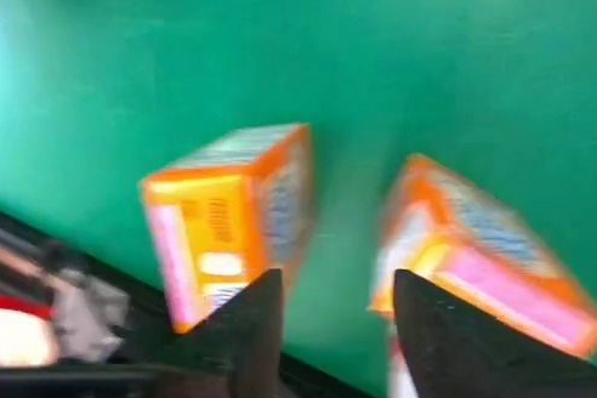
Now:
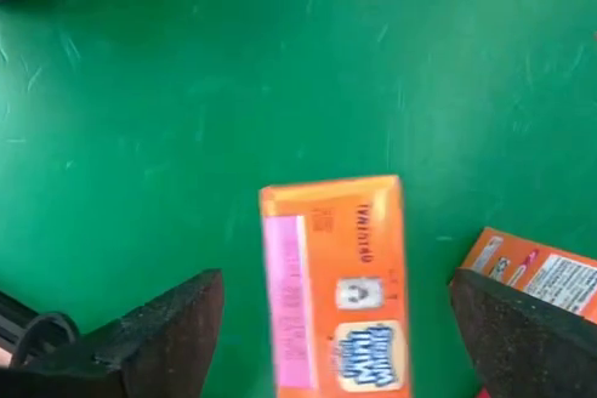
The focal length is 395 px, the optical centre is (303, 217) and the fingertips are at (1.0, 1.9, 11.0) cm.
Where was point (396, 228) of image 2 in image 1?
[246, 218]
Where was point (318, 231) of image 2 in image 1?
[188, 217]
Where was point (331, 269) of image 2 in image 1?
[200, 246]
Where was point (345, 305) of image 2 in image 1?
[210, 271]
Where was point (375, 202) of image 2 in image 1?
[228, 195]
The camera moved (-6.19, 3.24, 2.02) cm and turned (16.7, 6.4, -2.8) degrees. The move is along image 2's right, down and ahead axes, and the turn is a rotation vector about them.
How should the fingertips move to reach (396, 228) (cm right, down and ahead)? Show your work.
Match in image 1: (246, 218)
Lens distortion: small
With the camera's turn undone = (246, 218) rotated by (-16.7, -6.4, 2.8) degrees = (193, 334)
Disparity in x = 193 − 396 = -203 px
Pixels from centre = 193 − 303 = -110 px
Depth = (focal length × move right − pixels from centre × move ahead) / disparity = (395 × (-6.19) − (-110) × 2.02) / (-203) = (-2445.05 − (-222.2)) / (-203) = -2222.85 / (-203) = 10.9 cm
Right of the camera = (x − centre x) × depth / focal length = (396 − 303) × 10.9 / 395 = 2.6 cm
Down from the camera = (y − centre y) × depth / focal length = (228 − 217) × 10.9 / 395 = 0.3 cm
From the fingertips = (right, down, depth) − fingertips = (2.6, 0.3, 10.9) − (1.0, 1.9, 11.0) = (1.6, -1.6, -0.1) cm
Between the fingers? maybe
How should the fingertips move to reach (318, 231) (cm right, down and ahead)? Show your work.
Match in image 1: (188, 217)
Lens distortion: small
With the camera's turn undone = (188, 217) rotated by (-16.7, -6.4, 2.8) degrees = (129, 331)
Disparity in x = 129 − 318 = -189 px
Pixels from centre = 129 − 303 = -174 px
Depth = (focal length × move right − pixels from centre × move ahead) / disparity = (395 × (-6.19) − (-174) × 2.02) / (-189) = (-2445.05 − (-351.48)) / (-189) = -2093.57 / (-189) = 11.1 cm
Right of the camera = (x − centre x) × depth / focal length = (318 − 303) × 11.1 / 395 = 0.4 cm
Down from the camera = (y − centre y) × depth / focal length = (231 − 217) × 11.1 / 395 = 0.4 cm
From the fingertips = (right, down, depth) − fingertips = (0.4, 0.4, 11.1) − (1.0, 1.9, 11.0) = (-0.6, -1.5, 0.1) cm
Between the fingers? maybe
